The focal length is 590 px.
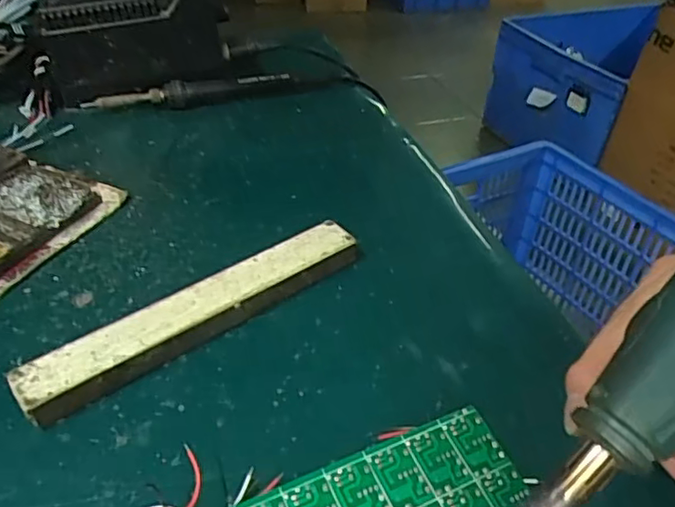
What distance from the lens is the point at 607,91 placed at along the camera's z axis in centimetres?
154.2

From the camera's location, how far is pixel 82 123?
1.604ft

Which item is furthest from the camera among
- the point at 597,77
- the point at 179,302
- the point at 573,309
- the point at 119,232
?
the point at 597,77

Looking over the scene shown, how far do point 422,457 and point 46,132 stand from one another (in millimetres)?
370

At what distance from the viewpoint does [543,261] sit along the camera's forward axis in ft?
3.981

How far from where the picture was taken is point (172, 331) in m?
0.307

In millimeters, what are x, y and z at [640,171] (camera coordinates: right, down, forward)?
(704, -189, 1378)

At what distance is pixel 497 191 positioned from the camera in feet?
3.729

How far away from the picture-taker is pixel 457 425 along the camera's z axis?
26.6 cm

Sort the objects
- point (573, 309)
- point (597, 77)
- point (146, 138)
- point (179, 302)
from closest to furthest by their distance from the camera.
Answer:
1. point (179, 302)
2. point (146, 138)
3. point (573, 309)
4. point (597, 77)

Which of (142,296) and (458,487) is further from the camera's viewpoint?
(142,296)

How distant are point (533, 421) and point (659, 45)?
4.223ft

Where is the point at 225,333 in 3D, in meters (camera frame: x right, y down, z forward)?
(-0.062, 0.044, 0.329)

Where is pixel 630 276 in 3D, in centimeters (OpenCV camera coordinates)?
(51.9, 4.1, 105.1)

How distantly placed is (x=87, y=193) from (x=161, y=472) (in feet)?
0.704

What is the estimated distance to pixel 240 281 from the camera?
1.106 ft

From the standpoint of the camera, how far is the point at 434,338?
1.102 feet

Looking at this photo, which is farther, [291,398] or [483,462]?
[291,398]

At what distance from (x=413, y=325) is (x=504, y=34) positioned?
1.594 meters

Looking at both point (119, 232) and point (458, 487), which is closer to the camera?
point (458, 487)

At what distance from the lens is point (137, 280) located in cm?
36.1

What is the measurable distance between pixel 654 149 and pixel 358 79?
1.048 metres

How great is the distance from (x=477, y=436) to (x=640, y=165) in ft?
4.305
